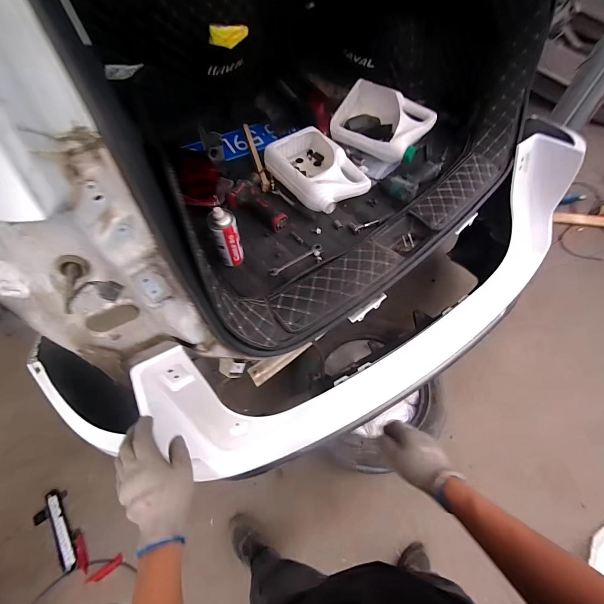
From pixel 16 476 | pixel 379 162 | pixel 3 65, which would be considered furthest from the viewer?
pixel 16 476

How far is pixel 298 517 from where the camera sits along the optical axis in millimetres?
1202

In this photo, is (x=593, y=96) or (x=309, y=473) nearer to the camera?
(x=309, y=473)

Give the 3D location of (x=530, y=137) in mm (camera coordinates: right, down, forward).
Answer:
(720, -518, 981)

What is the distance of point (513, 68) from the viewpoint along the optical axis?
0.898 meters

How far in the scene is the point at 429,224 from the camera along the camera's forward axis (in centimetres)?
86.9

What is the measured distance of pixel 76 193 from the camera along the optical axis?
1.239 feet

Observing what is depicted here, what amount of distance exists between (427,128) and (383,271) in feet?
1.942

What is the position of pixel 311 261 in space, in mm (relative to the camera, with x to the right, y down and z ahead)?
(27, -112, 855)

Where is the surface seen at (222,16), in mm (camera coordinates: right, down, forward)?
(-228, -815, 889)

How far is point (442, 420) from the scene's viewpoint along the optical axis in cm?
114.5

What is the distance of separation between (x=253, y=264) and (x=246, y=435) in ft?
1.485

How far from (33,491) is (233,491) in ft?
3.177

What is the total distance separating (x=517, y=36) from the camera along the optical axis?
0.862 m

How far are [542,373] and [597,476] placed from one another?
0.401m

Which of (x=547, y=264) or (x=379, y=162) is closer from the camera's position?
(x=379, y=162)

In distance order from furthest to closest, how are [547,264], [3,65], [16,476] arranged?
[547,264] → [16,476] → [3,65]

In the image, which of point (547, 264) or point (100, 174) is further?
point (547, 264)

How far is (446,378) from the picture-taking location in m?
1.475

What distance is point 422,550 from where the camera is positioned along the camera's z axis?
3.559 feet

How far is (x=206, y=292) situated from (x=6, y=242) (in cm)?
27.6

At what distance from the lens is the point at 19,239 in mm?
426

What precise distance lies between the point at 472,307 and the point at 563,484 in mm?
809
